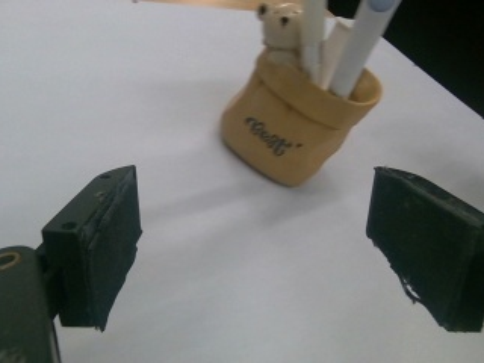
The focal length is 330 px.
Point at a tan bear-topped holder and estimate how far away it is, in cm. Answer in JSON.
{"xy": [288, 123], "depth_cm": 19.8}
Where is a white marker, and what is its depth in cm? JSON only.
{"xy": [366, 17], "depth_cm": 16.4}
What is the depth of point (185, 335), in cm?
15.0
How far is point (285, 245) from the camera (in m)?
0.201
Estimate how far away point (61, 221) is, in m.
0.068
